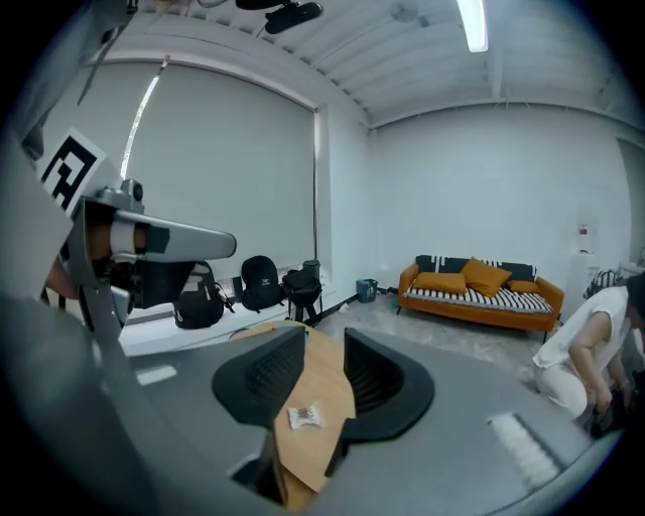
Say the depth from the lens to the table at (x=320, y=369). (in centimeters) The camera is 51.2 cm from the table at (x=320, y=369).
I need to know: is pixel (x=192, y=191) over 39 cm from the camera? yes
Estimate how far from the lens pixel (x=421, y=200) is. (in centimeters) Estimated at 183.3 cm.
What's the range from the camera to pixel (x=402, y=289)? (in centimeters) 153.6 cm or so.
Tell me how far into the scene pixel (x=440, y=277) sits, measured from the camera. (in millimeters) The camera is 1395 mm from pixel (x=440, y=277).
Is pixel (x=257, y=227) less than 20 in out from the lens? no
